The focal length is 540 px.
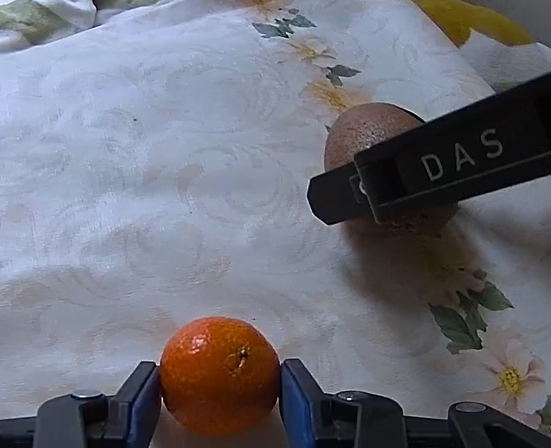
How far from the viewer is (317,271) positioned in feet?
0.640

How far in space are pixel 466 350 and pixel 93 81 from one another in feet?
0.666

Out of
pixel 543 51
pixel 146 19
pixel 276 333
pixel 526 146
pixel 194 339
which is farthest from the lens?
pixel 543 51

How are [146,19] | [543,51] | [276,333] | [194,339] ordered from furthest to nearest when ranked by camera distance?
[543,51] → [146,19] → [276,333] → [194,339]

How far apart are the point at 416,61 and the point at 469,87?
3.3 cm

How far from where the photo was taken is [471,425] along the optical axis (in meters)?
0.091

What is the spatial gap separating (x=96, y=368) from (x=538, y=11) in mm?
803

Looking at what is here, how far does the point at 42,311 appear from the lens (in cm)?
16.9

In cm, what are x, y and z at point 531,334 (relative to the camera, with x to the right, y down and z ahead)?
(9.9, 4.1, 18.7)

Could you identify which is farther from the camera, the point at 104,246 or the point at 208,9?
the point at 208,9

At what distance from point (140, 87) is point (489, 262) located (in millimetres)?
174

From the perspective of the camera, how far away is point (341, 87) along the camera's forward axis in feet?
0.864

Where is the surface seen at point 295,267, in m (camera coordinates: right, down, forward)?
(0.007, 0.016, 0.195)

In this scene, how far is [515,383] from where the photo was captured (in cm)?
17.6

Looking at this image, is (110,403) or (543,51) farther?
(543,51)

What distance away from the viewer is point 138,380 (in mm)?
124

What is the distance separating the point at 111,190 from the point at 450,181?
139 millimetres

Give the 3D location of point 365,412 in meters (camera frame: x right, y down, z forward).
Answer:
(0.018, 0.036, 0.098)

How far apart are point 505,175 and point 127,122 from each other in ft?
0.572

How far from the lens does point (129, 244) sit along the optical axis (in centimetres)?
19.1

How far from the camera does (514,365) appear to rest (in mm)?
180

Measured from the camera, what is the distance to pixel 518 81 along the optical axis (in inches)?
18.27

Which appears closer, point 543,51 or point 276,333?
point 276,333
